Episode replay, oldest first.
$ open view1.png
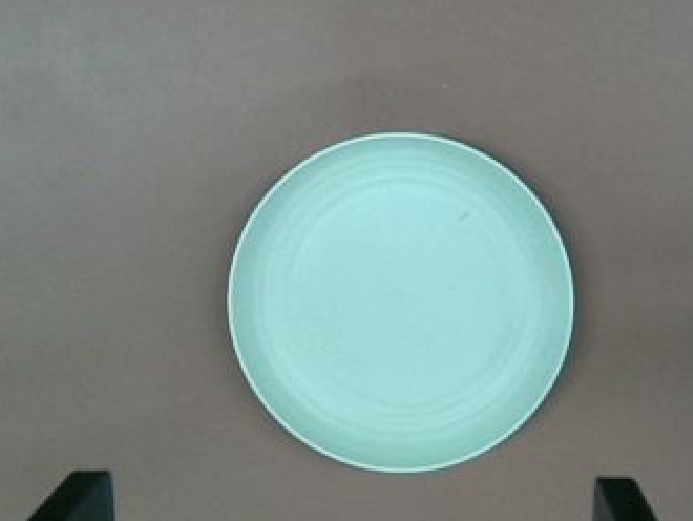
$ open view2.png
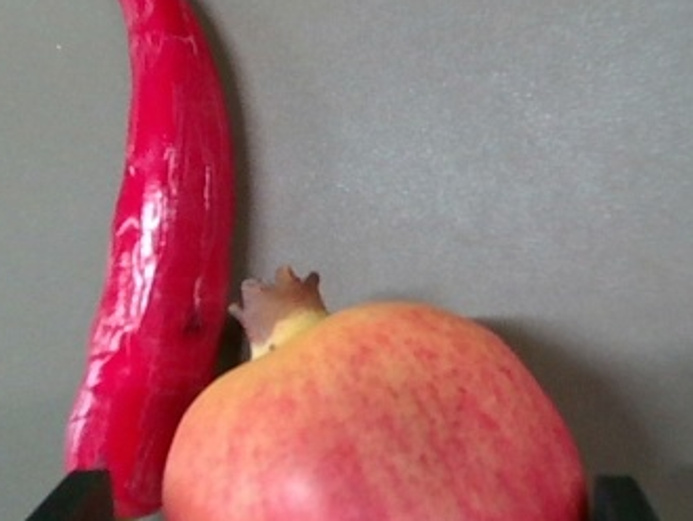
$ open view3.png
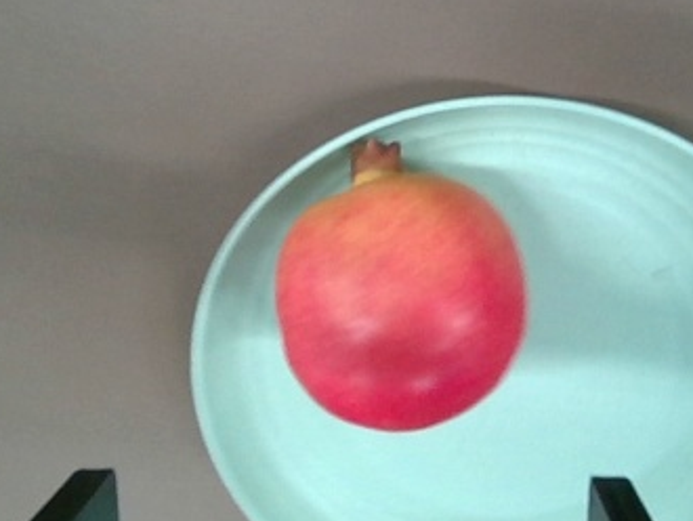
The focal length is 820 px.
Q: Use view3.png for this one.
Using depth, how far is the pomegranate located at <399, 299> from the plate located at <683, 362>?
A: 5.2 in.
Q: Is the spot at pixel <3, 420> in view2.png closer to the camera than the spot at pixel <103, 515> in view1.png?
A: No.
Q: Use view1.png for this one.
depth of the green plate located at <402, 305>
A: 22.0 in.
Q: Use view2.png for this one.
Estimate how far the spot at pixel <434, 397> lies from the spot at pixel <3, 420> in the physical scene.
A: 6.7 in.
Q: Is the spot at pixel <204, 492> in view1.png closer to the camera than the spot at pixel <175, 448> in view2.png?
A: No.
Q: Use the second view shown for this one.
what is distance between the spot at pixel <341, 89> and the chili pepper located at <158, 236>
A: 2.3 in.
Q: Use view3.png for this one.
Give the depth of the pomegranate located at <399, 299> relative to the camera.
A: 9.2 in.
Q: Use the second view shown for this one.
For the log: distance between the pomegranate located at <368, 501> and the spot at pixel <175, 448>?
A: 1.7 in.
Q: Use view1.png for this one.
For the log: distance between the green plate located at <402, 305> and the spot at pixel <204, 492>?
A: 7.9 in.
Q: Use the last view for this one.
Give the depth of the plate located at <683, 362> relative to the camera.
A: 11.8 in.
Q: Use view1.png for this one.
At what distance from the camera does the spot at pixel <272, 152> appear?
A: 21.9 in.
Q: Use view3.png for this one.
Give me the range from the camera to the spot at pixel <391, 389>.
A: 9.6 in.
